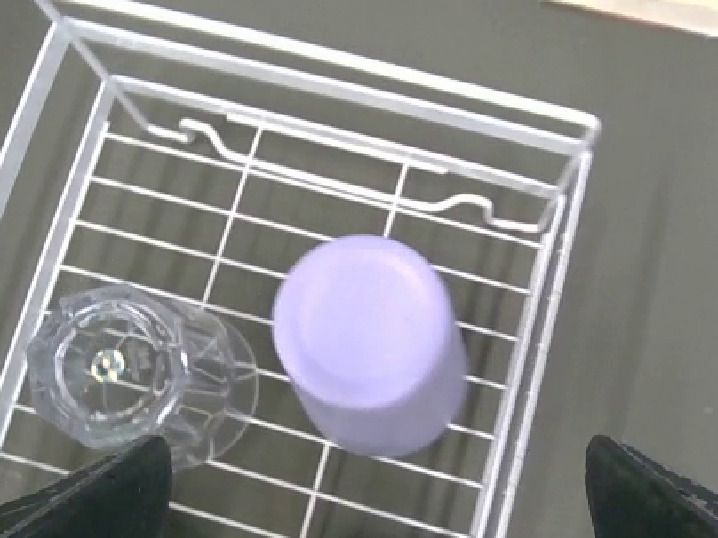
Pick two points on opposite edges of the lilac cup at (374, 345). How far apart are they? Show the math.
Physical span ≈ 5.9 cm
Edge pixels: (288, 374), (453, 319)
Span in the image = √((453 - 288)² + (374 - 319)²) = 174 px
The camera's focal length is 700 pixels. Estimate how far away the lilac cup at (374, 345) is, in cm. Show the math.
Distance = focal length × physical span / span in the image = 700 × 5.9 / 174 = 23.7 cm
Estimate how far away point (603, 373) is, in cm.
40.2
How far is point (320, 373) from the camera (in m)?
0.232
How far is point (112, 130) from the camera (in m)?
0.436
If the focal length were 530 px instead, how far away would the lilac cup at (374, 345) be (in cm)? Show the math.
Distance = focal length × physical span / span in the image = 530 × 5.9 / 174 = 18.0 cm
